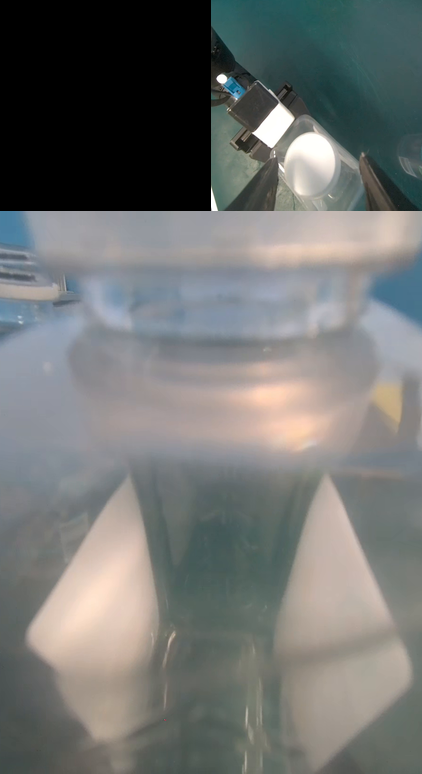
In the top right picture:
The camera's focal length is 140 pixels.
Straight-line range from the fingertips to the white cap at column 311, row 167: 4 mm.
